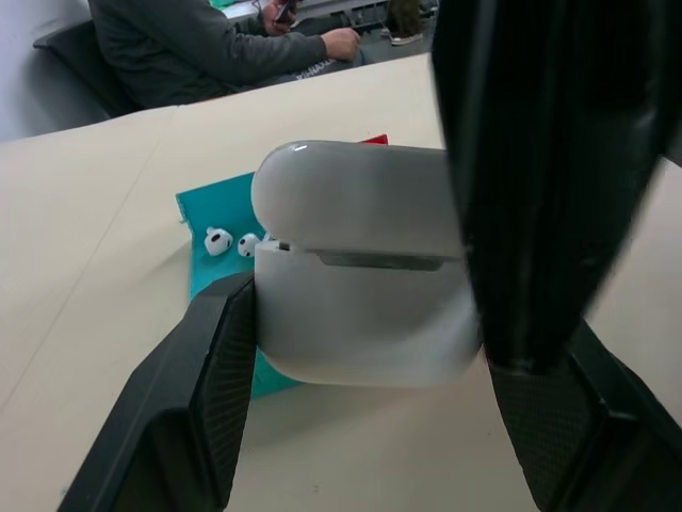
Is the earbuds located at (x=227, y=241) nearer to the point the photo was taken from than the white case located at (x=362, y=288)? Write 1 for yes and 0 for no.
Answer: 0
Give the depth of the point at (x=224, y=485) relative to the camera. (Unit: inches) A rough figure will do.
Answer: roughly 3 in
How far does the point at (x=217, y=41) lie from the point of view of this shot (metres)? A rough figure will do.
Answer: roughly 0.86 m
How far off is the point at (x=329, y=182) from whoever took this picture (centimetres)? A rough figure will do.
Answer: roughly 8 cm
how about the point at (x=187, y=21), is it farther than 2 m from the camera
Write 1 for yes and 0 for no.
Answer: 0
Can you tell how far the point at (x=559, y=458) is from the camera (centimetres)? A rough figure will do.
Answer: roughly 6 cm
